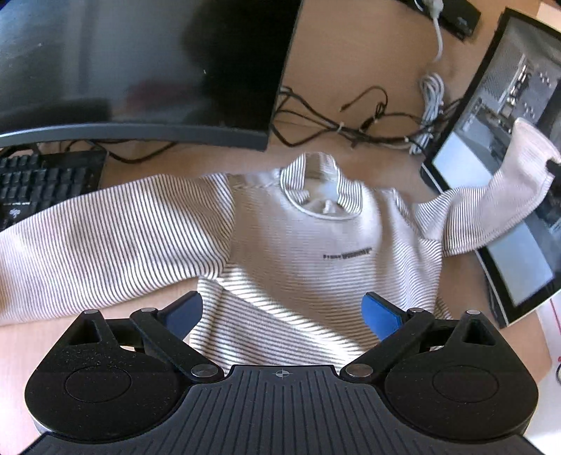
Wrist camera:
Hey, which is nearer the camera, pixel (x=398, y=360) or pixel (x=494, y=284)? pixel (x=398, y=360)
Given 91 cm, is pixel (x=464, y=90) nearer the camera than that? Yes.
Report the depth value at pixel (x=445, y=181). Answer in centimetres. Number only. 42.3
